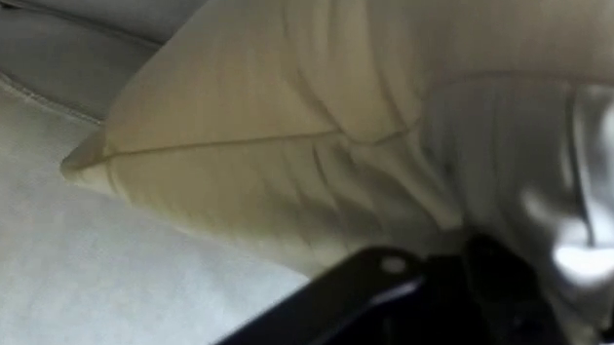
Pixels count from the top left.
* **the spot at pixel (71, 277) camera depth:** 394 mm
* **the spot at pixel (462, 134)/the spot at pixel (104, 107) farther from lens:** the spot at pixel (104, 107)
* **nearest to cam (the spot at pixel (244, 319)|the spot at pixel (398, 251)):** the spot at pixel (398, 251)
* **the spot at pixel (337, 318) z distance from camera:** 106 mm
